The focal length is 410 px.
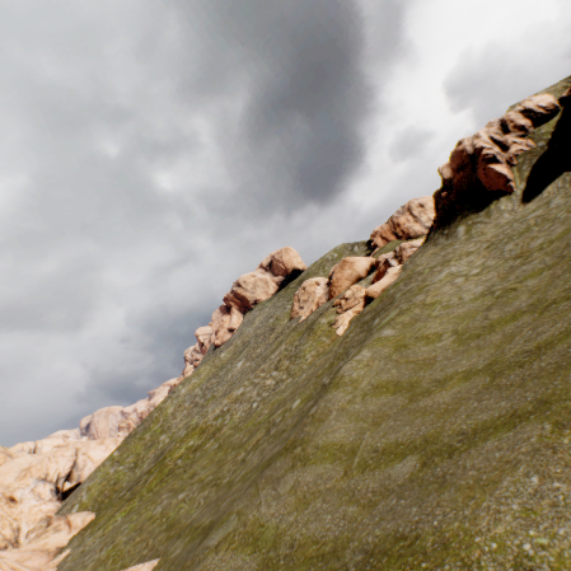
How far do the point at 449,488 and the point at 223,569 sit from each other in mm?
6640

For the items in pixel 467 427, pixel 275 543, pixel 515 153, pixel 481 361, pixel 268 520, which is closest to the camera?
pixel 467 427

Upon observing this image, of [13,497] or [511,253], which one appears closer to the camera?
[511,253]

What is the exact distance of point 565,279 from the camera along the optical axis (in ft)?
41.1

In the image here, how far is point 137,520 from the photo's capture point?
27.0 m

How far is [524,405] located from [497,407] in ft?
3.16

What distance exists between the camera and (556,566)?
12.8 feet

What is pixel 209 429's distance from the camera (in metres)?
47.8

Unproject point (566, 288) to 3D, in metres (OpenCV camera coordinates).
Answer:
(7.90, 0.10, 11.82)

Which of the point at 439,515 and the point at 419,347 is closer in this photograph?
the point at 439,515

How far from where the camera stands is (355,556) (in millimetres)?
6420

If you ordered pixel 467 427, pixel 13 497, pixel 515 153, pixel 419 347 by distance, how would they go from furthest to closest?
pixel 13 497 > pixel 515 153 > pixel 419 347 > pixel 467 427

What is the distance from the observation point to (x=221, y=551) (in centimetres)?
1069

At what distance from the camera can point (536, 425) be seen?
20.2 ft

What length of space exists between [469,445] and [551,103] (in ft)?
99.7

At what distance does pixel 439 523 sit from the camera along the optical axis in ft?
18.2

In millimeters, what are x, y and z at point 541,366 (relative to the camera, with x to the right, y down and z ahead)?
(5104, 1653, 8348)

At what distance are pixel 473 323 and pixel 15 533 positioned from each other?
81120mm

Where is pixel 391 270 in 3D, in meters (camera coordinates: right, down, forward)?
(9.71, -1.33, 38.32)

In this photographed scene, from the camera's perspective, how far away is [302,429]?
15185 mm

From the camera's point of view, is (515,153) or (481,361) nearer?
(481,361)

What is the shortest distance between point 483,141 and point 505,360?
2455cm

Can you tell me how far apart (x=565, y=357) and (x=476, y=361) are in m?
4.05
